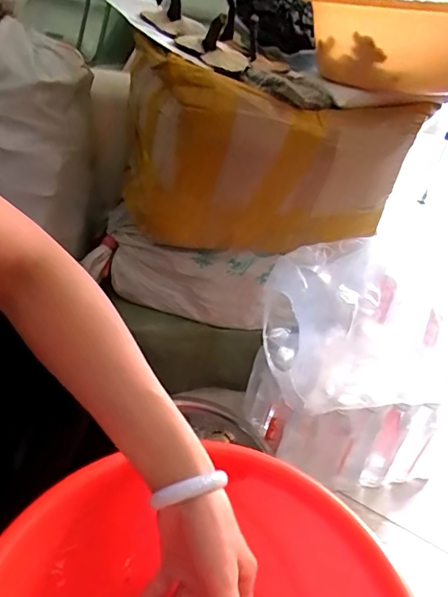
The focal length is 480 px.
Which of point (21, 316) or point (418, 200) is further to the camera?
point (418, 200)

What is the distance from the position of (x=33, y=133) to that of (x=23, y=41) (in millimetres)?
139

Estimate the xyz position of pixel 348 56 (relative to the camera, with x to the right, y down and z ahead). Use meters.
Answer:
(0.188, -0.364, 0.716)

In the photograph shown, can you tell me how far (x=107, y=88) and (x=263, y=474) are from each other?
87.6cm

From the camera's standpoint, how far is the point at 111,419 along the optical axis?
36.5cm

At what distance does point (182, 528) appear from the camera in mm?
344

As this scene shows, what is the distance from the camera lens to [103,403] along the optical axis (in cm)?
36.5

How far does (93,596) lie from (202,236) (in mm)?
534

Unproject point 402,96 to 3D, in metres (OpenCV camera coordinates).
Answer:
(0.270, -0.307, 0.722)

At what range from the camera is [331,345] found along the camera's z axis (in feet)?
2.882

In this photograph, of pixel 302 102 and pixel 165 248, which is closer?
pixel 302 102

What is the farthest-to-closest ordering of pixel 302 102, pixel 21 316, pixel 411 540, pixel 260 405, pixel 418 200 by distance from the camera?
pixel 418 200
pixel 260 405
pixel 411 540
pixel 302 102
pixel 21 316

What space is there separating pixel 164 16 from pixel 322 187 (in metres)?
0.385

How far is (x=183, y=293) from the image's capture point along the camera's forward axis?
35.45 inches

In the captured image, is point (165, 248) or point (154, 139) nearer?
point (154, 139)

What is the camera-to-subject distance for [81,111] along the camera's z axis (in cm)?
87.3

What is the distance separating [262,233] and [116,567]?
0.532 meters

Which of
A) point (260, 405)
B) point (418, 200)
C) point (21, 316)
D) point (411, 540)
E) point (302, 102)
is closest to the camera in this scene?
point (21, 316)

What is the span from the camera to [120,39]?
0.994m

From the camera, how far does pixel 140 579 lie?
553mm

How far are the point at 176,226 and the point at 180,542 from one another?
0.554 m

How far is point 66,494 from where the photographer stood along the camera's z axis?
1.440 feet

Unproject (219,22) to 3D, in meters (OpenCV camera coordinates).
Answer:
(-0.006, -0.409, 0.709)
